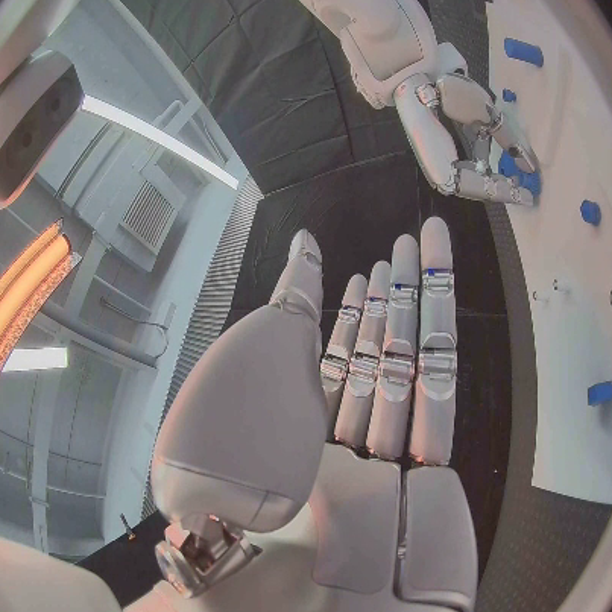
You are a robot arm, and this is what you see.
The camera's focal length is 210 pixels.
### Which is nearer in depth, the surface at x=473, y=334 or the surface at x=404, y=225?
surface at x=473, y=334

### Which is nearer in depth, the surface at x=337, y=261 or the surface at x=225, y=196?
surface at x=337, y=261

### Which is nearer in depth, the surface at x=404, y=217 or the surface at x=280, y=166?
surface at x=404, y=217

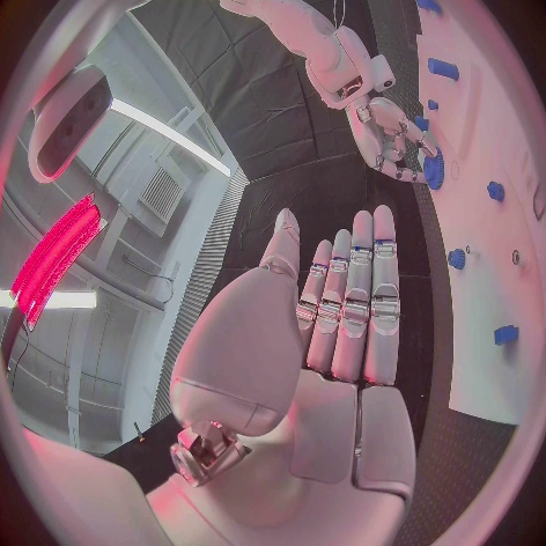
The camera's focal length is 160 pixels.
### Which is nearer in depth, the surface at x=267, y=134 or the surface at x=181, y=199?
surface at x=267, y=134

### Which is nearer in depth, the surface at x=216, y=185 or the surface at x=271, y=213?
surface at x=271, y=213

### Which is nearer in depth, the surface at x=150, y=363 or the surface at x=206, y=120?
surface at x=150, y=363

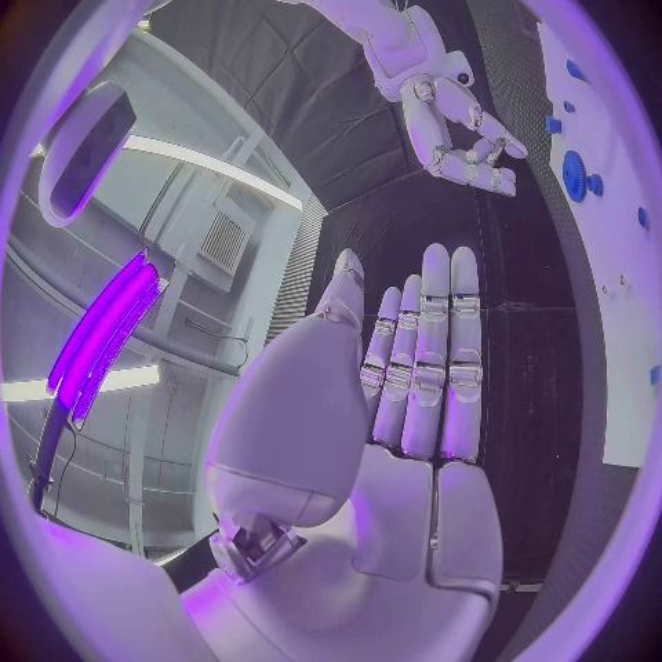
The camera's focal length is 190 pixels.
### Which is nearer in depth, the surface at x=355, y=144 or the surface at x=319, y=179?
surface at x=355, y=144

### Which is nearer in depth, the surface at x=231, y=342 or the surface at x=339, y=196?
surface at x=339, y=196

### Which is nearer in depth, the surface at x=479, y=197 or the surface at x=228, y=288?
surface at x=479, y=197

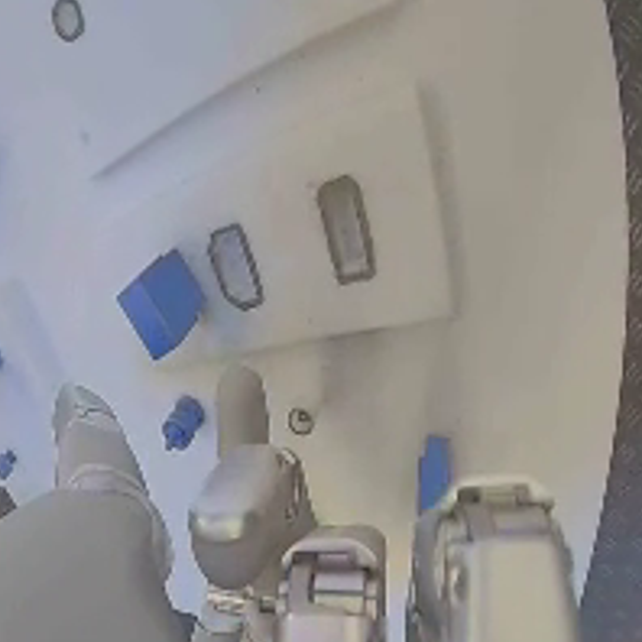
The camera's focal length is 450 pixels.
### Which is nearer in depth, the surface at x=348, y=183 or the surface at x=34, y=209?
surface at x=348, y=183

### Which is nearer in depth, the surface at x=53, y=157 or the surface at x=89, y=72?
surface at x=89, y=72

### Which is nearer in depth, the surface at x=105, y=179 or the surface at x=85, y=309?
surface at x=105, y=179

